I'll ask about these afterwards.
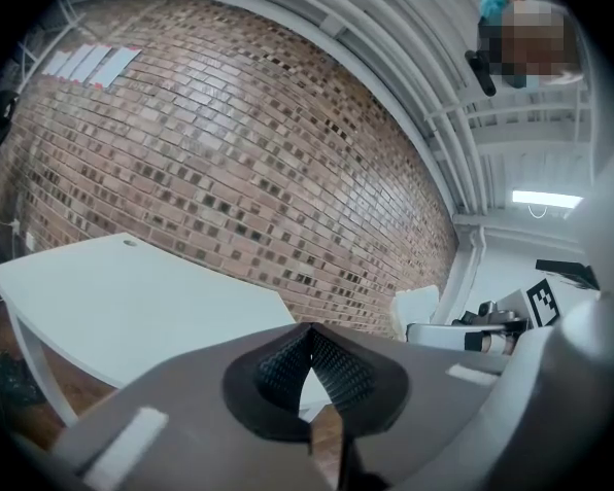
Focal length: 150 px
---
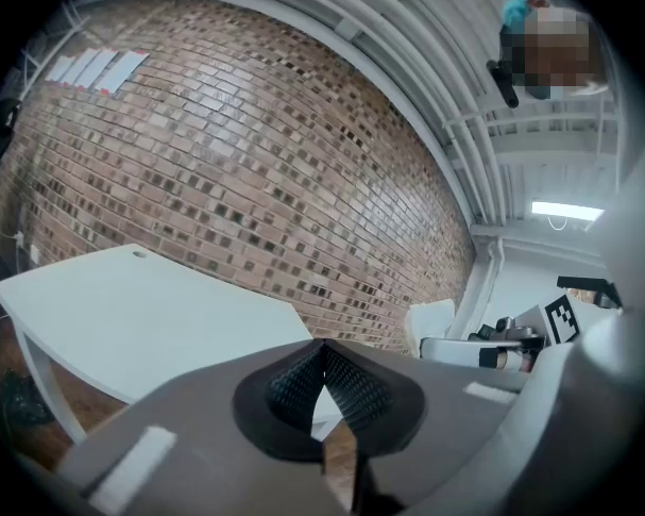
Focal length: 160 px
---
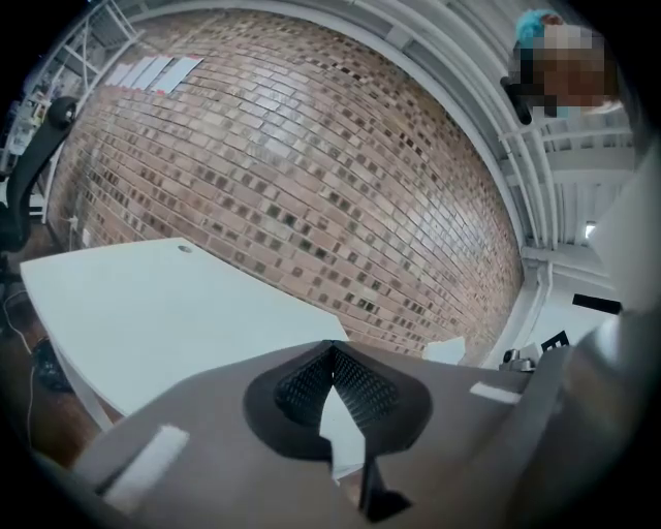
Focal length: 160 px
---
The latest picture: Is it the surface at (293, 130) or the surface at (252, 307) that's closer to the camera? the surface at (252, 307)
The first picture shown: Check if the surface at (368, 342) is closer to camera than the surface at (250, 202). yep
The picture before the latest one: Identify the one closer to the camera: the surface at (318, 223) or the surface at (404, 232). the surface at (318, 223)
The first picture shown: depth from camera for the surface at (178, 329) around 256 mm
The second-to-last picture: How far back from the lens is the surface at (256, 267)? around 723 mm
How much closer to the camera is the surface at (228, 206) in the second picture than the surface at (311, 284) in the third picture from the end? 296 mm
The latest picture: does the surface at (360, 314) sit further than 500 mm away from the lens yep
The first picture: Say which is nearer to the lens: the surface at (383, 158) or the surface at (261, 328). the surface at (261, 328)
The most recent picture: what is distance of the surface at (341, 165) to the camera around 634 mm
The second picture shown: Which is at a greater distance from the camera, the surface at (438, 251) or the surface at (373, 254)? the surface at (438, 251)
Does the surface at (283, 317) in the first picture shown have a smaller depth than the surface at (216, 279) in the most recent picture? nope
